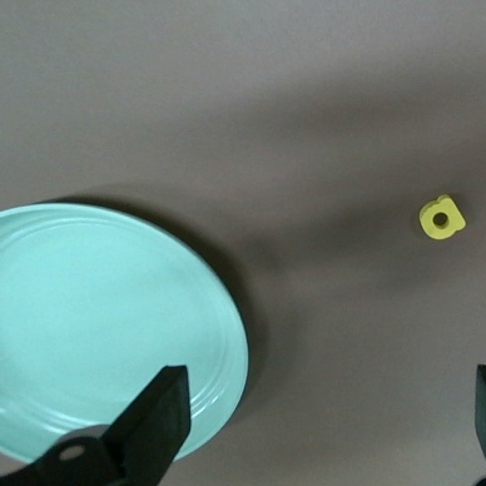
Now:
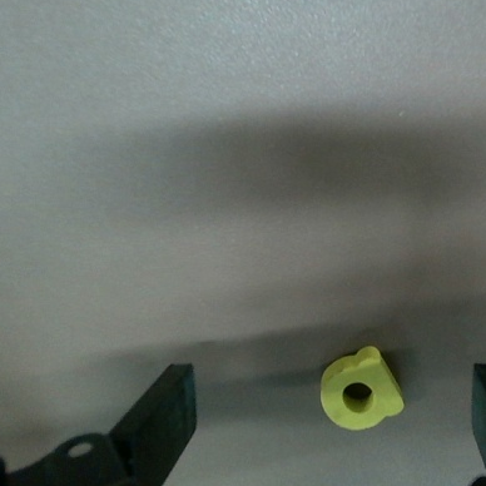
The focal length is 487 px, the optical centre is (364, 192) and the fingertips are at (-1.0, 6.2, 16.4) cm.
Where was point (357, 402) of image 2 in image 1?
[441, 223]
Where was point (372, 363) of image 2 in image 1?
[447, 201]
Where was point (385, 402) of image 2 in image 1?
[455, 222]
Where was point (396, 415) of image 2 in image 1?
[462, 229]
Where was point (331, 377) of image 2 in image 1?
[425, 211]
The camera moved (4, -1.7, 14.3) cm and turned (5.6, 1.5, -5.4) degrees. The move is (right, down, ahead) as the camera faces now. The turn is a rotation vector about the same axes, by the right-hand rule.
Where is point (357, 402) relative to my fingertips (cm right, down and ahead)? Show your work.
Same point in image 1: (441, 223)
Lens distortion: small
With the camera's turn undone = (441, 223) rotated by (-5.6, -1.5, 5.4) degrees = (423, 278)
Disparity in y = 278 - 402 = -124 px
Pixels from centre = 278 - 192 = 86 px
Depth = (focal length * move down - pixels from centre * move ahead) / disparity = (487 * (-1.7) - 86 * 14.3) / (-124) = (-827.9 - 1229.8) / (-124) = -2057.7 / (-124) = 16.6 cm
Right of the camera = (x - centre x) * depth / focal length = (357 - 364) * 16.6 / 487 = -0.2 cm
Down from the camera = (y - centre y) * depth / focal length = (402 - 192) * 16.6 / 487 = 7.2 cm
Offset = (right, down, depth) - fingertips = (-0.2, 7.2, 16.6) - (-1.0, 6.2, 16.4) = (0.8, 1.0, 0.2) cm
Would the fingertips close on that exact spot? maybe
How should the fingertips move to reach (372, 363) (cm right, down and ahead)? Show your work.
Same point in image 1: (447, 201)
Lens distortion: small
With the camera's turn undone = (447, 201) rotated by (-5.6, -1.5, 5.4) degrees = (431, 256)
Disparity in y = 256 - 363 = -107 px
Pixels from centre = 256 - 192 = 64 px
Depth = (focal length * move down - pixels from centre * move ahead) / disparity = (487 * (-1.7) - 64 * 14.3) / (-107) = (-827.9 - 915.2) / (-107) = -1743.1 / (-107) = 16.3 cm
Right of the camera = (x - centre x) * depth / focal length = (372 - 364) * 16.3 / 487 = 0.3 cm
Down from the camera = (y - centre y) * depth / focal length = (363 - 192) * 16.3 / 487 = 5.7 cm
Offset = (right, down, depth) - fingertips = (0.3, 5.7, 16.3) - (-1.0, 6.2, 16.4) = (1.3, -0.5, -0.1) cm
Would the fingertips close on that exact spot? yes
